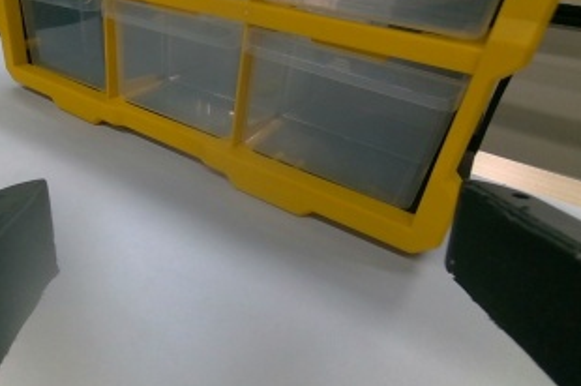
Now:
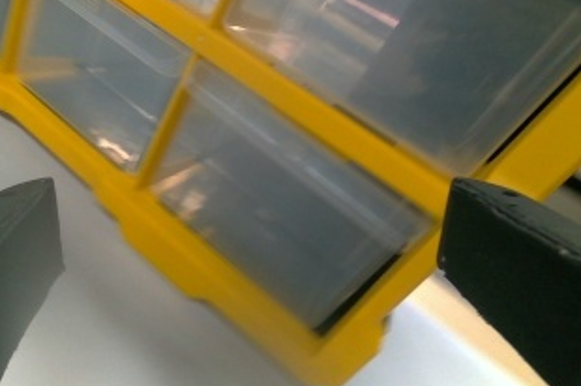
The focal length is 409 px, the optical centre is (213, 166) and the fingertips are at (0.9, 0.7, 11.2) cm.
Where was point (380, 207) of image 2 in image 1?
[424, 85]
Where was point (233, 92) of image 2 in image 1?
[285, 43]
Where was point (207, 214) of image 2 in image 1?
[296, 151]
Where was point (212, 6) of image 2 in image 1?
out of view
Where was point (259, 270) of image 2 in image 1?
[350, 178]
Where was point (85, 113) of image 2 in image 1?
[178, 107]
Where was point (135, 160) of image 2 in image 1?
[226, 127]
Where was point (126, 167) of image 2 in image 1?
[221, 134]
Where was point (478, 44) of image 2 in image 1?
out of view
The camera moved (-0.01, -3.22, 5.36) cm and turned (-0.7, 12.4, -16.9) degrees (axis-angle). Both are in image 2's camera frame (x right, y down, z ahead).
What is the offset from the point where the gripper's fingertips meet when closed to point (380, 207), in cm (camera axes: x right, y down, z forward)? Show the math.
In image 1: (424, 85)
Lens distortion: small
Without the rotation = (424, 85) rotated by (0.7, -12.4, 16.9) degrees = (336, 134)
Disparity in y = 134 - 207 = -73 px
Pixels from centre = 134 - 166 = -32 px
Depth = (focal length * move down - pixels from centre * move ahead) / disparity = (409 * (-3.22) - (-32) * 5.36) / (-73) = (-1316.98 - (-171.52)) / (-73) = -1145.46 / (-73) = 15.7 cm
Right of the camera = (x - centre x) * depth / focal length = (380 - 213) * 15.7 / 409 = 6.4 cm
Down from the camera = (y - centre y) * depth / focal length = (207 - 166) * 15.7 / 409 = 1.6 cm
Offset = (right, down, depth) - fingertips = (6.4, 1.6, 15.7) - (0.9, 0.7, 11.2) = (5.5, 0.9, 4.5) cm
Would closing now pinch that exact spot? no
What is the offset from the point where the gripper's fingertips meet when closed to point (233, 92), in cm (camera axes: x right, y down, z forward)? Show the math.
In image 1: (285, 43)
Lens distortion: small
Without the rotation = (285, 43) rotated by (0.7, -12.4, 16.9) degrees = (230, 53)
Disparity in y = 53 - 92 = -39 px
Pixels from centre = 53 - 166 = -113 px
Depth = (focal length * move down - pixels from centre * move ahead) / disparity = (409 * (-3.22) - (-113) * 5.36) / (-39) = (-1316.98 - (-605.68)) / (-39) = -711.3 / (-39) = 18.2 cm
Right of the camera = (x - centre x) * depth / focal length = (233 - 213) * 18.2 / 409 = 0.9 cm
Down from the camera = (y - centre y) * depth / focal length = (92 - 166) * 18.2 / 409 = -3.3 cm
Offset = (right, down, depth) - fingertips = (0.9, -3.3, 18.2) - (0.9, 0.7, 11.2) = (0.0, -4.0, 7.0) cm
Would closing now pinch that exact spot? no
